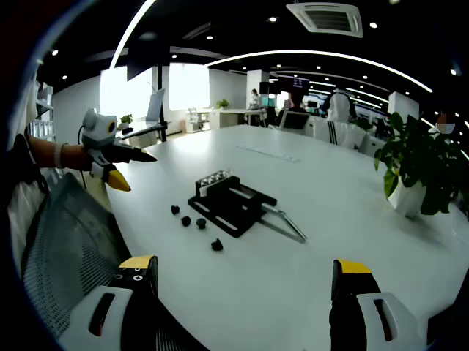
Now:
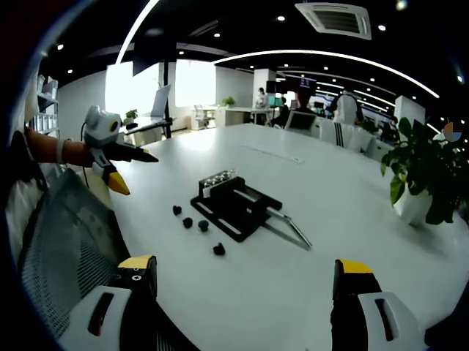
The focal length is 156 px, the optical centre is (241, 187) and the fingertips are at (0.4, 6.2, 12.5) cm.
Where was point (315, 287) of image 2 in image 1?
[313, 280]
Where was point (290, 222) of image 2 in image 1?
[285, 217]
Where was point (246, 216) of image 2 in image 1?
[242, 212]
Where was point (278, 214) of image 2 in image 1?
[272, 210]
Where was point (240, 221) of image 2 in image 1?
[236, 217]
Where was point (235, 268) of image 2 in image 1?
[233, 264]
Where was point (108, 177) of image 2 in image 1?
[108, 175]
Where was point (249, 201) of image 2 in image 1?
[244, 198]
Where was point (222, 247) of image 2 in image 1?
[220, 242]
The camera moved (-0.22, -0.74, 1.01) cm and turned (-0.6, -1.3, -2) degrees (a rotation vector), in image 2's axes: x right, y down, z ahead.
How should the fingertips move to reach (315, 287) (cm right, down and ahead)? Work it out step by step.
Match in image 1: (313, 280)
Lens distortion: too large to triangulate
Estimated depth ≈ 17.0 cm
Right of the camera ≈ 10.5 cm
Down from the camera ≈ 14.3 cm
From the fingertips = (right, down, depth) − fingertips = (10.5, 14.3, 17.0) − (0.4, 6.2, 12.5) = (10.1, 8.1, 4.5) cm
Would the fingertips close on that exact spot? no
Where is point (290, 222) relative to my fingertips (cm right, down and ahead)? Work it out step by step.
Match in image 1: (285, 217)
Lens distortion: small
Without the rotation = (285, 217) rotated by (0.6, 1.3, 2) degrees = (288, 217)
Disparity in y = 217 − 222 = -5 px, too small to triangulate
Estimated depth ≈ 24.4 cm
Right of the camera ≈ 8.1 cm
Down from the camera ≈ 5.9 cm
From the fingertips = (right, down, depth) − fingertips = (8.1, 5.9, 24.4) − (0.4, 6.2, 12.5) = (7.7, -0.3, 11.9) cm
Would the fingertips close on that exact spot? no
